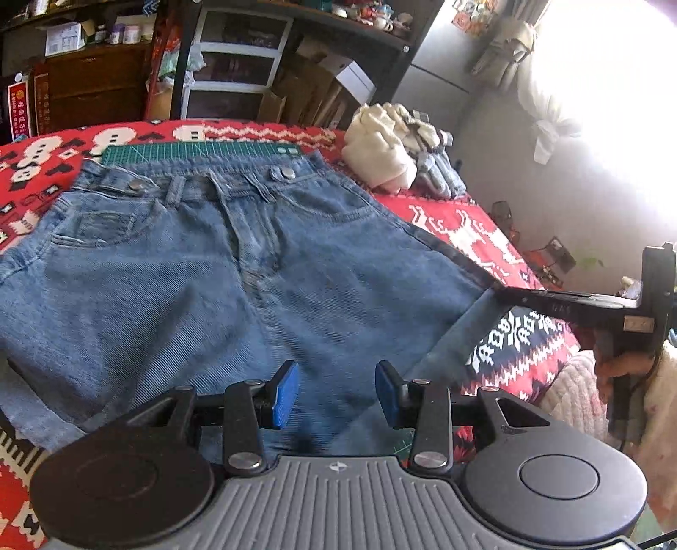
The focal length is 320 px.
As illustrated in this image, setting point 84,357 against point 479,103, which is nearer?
point 84,357

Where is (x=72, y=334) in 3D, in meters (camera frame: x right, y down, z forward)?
(-0.197, 0.030, 0.170)

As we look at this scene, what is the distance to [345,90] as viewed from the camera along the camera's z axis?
125.0 cm

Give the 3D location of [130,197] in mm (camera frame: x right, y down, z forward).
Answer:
(-215, -100, 262)

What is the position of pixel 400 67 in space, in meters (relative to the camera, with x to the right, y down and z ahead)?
(0.288, -1.064, 1.172)

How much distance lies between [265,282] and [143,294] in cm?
10.3

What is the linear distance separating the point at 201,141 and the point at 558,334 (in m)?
0.62

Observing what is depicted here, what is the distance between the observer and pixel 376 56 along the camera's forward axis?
1.18 meters

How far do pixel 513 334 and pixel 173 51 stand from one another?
149.6cm

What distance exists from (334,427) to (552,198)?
5.094 ft

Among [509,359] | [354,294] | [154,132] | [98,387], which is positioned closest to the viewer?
[98,387]

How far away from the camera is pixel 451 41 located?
1066mm

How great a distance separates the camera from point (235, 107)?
1.39m

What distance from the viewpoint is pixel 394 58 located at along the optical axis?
1.15 metres

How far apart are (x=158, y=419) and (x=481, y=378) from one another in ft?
1.01

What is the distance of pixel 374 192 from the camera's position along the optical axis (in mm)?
454

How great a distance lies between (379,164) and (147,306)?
0.36 meters

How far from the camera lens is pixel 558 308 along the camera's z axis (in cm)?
23.3

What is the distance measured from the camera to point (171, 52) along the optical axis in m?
0.87

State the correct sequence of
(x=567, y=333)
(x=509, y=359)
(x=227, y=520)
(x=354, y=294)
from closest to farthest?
1. (x=227, y=520)
2. (x=354, y=294)
3. (x=509, y=359)
4. (x=567, y=333)

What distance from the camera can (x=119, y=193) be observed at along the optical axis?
0.26m

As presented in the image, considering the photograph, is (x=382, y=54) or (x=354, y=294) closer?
(x=354, y=294)

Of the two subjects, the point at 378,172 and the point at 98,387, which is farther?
the point at 378,172
